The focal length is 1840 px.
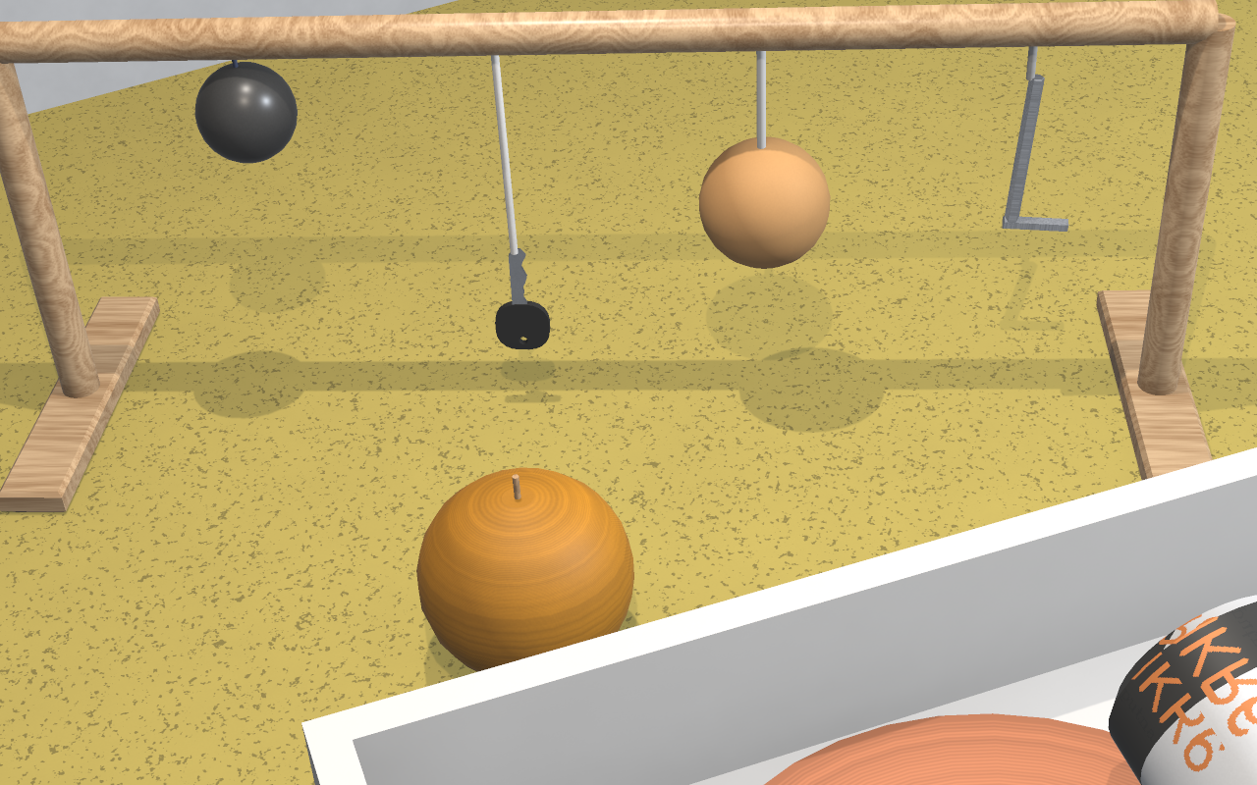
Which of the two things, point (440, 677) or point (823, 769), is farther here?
point (440, 677)

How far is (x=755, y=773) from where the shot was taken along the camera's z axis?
676mm

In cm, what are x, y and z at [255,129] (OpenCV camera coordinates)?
(-15.5, -11.0, 76.6)

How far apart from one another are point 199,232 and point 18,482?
0.233 metres

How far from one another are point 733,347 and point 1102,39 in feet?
0.811

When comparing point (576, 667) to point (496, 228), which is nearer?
point (576, 667)

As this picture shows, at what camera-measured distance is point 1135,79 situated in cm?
110.5

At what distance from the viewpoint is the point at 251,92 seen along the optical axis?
764mm

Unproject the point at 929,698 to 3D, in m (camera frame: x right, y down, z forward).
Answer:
(0.114, 0.115, 0.694)

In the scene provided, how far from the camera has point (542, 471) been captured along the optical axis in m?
0.714

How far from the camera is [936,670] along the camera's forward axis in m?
0.687

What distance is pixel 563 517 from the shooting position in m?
0.688

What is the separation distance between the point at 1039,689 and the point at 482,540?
0.220m

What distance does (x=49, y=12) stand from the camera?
2493mm

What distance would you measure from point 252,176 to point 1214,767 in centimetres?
68.5

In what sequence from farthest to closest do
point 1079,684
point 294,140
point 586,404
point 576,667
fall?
point 294,140, point 586,404, point 1079,684, point 576,667

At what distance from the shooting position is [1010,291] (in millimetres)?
929
